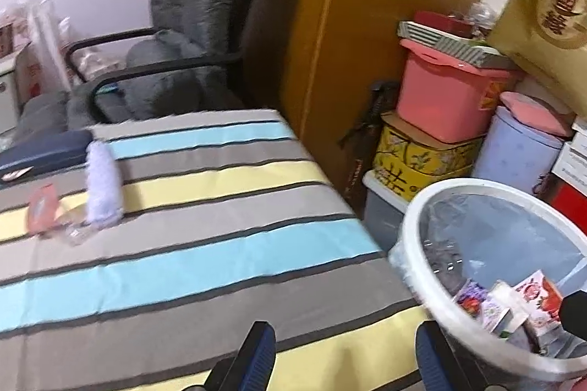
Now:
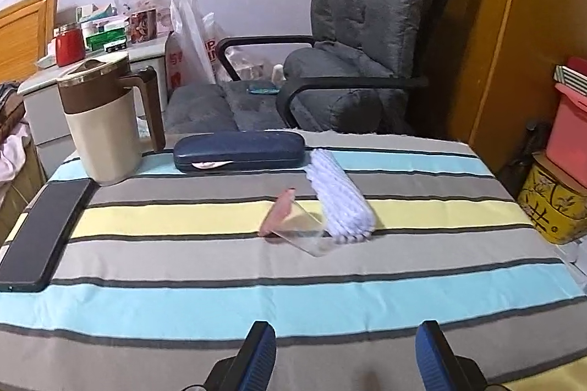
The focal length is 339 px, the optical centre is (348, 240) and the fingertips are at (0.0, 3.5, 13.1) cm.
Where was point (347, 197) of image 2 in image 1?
[100, 186]
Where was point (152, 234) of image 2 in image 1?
out of view
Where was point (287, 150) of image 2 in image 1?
[76, 148]
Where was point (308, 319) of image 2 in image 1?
[55, 306]
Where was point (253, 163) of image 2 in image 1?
[49, 165]
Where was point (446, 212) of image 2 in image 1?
[215, 182]
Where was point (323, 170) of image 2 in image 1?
[90, 163]
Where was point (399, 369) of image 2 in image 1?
[123, 347]
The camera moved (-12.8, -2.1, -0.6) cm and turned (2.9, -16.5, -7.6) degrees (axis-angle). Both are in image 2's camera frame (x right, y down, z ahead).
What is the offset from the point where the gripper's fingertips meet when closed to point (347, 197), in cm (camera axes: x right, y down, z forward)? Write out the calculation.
In image 1: (100, 186)
Lens distortion: too large to triangulate
Estimated depth ≈ 29.0 cm
Right of the camera = (x - centre x) × depth / focal length = (347 - 348) × 29.0 / 339 = -0.1 cm
Down from the camera = (y - centre y) × depth / focal length = (197 - 240) × 29.0 / 339 = -3.7 cm
From the fingertips = (right, down, depth) - fingertips = (-0.1, -3.7, 29.0) - (0.0, 3.5, 13.1) = (-0.1, -7.2, 15.9) cm
Would the fingertips close on that exact spot? no
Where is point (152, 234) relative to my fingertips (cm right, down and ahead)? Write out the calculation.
In image 1: out of view, so can't triangulate
Estimated depth ≈ 26.0 cm
Right of the camera ≈ -17.1 cm
Down from the camera ≈ -0.5 cm
From the fingertips = (right, down, depth) - fingertips = (-17.1, -0.5, 26.0) - (0.0, 3.5, 13.1) = (-17.1, -4.0, 12.9) cm
Would the fingertips close on that exact spot? no
